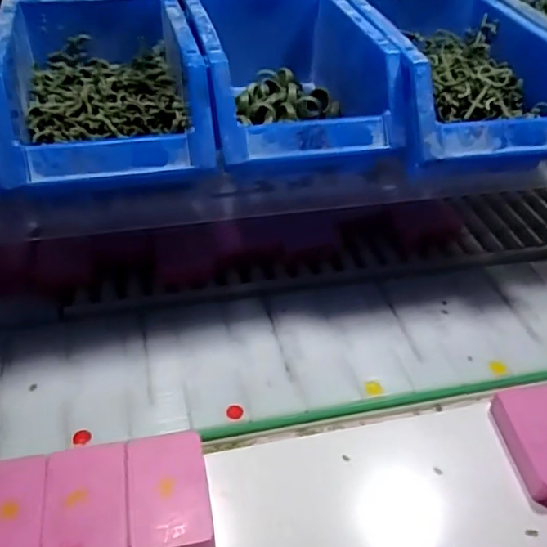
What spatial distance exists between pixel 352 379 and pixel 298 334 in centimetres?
5.5

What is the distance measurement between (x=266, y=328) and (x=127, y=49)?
0.782 ft

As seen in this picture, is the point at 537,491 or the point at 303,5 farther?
the point at 303,5

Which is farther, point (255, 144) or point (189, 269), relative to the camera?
point (189, 269)

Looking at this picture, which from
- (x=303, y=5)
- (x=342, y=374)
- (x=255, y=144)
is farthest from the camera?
(x=303, y=5)

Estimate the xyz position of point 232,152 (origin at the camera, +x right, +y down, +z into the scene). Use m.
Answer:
(-0.025, -0.073, 0.342)

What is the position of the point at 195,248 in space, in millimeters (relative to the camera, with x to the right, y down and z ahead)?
(-65, -20, 469)

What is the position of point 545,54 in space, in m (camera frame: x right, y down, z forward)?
(0.189, -0.152, 0.397)

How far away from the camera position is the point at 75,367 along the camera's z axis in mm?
386

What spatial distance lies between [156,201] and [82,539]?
0.20 m

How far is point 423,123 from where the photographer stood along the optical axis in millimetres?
354

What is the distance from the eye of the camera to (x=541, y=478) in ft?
1.09

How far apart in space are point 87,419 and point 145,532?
3.52 inches

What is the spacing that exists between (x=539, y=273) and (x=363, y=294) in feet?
0.52

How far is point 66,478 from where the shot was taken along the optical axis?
1.039 feet

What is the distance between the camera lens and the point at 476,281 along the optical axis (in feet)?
1.55

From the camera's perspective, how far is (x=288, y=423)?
36.8 centimetres

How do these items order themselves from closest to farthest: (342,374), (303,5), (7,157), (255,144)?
(7,157) < (255,144) < (342,374) < (303,5)

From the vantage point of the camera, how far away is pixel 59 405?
1.190 feet

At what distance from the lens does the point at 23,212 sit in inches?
13.67

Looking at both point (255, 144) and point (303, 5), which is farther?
point (303, 5)

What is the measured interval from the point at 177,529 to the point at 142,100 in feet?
0.89

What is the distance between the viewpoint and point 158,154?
338mm
